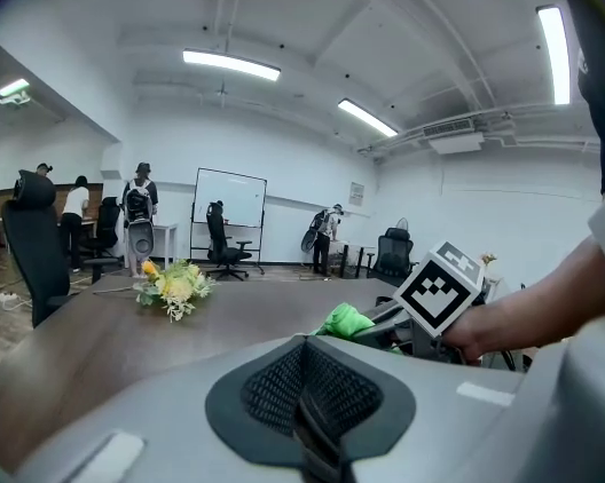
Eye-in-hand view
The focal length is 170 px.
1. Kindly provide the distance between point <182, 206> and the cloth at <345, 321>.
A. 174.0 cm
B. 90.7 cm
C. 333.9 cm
C
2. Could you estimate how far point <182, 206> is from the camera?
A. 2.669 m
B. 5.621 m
A
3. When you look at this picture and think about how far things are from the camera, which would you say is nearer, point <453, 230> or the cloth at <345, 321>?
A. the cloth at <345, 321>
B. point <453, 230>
A
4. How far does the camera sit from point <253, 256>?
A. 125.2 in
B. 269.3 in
A
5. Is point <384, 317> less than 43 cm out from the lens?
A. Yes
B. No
A
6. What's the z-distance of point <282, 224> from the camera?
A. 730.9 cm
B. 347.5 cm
B
